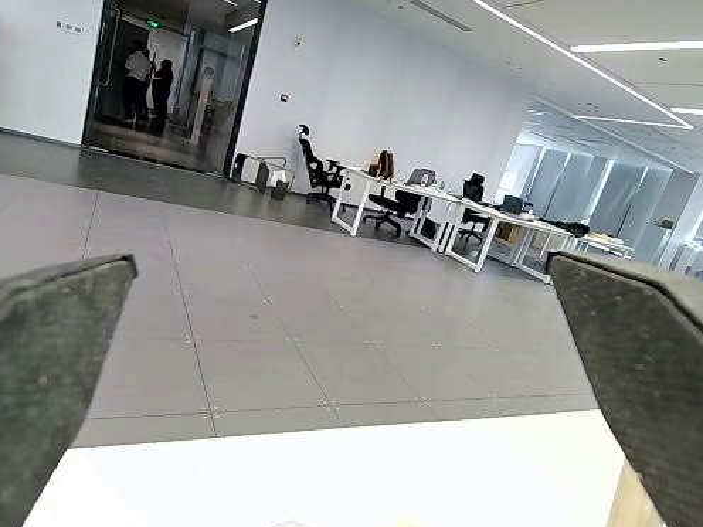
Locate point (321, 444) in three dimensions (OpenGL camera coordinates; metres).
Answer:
(-0.034, -0.206, -0.494)

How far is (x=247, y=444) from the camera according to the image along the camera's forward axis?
46.1 centimetres

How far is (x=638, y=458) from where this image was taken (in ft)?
0.222

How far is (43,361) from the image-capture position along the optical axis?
7.0 centimetres

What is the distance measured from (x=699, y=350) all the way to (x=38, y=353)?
0.095 meters

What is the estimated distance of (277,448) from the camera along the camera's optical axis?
0.466 m

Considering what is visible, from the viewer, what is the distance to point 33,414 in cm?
6.8

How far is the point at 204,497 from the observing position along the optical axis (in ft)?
1.265

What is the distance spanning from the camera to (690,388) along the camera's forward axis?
5.6 cm

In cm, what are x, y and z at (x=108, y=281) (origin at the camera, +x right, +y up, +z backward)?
(-4.8, -0.3, -8.8)

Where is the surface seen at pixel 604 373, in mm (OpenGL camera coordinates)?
(45, -19, -75)

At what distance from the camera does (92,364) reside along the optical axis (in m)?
0.083

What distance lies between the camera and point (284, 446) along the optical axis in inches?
18.56
